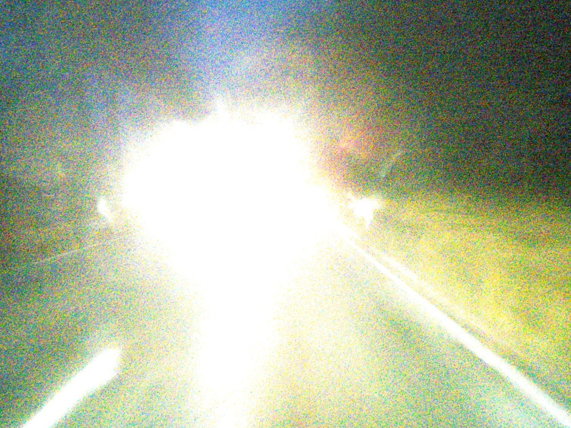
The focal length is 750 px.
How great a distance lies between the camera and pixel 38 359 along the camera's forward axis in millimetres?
6833

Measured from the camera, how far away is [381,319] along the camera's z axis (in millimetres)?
8951

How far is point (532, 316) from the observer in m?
7.66

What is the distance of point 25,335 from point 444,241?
40.0ft

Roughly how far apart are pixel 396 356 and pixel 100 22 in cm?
2832

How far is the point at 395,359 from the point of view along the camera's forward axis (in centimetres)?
690

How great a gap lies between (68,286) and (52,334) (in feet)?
12.5

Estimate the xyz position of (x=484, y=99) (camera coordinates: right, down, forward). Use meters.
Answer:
(6.94, -3.81, 25.75)

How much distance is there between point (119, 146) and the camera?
47514mm

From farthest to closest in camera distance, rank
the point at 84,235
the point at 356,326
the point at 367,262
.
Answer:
1. the point at 84,235
2. the point at 367,262
3. the point at 356,326

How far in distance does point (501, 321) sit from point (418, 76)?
3368cm

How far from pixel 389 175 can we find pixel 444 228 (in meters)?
31.5

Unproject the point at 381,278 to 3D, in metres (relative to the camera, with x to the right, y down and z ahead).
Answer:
(1.70, 1.08, 13.14)

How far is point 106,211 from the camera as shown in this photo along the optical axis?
83.2 feet

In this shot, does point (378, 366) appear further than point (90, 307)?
No

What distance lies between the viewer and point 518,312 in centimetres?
797

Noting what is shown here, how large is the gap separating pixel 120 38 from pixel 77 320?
2552cm

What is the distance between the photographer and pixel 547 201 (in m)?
20.9

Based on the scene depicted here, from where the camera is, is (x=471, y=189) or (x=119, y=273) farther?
(x=471, y=189)

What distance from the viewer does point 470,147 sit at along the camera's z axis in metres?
29.3

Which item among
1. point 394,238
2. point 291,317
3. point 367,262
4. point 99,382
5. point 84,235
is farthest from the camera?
point 84,235

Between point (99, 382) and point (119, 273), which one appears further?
point (119, 273)

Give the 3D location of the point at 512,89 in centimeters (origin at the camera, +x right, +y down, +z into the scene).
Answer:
(725, -379, 2357)
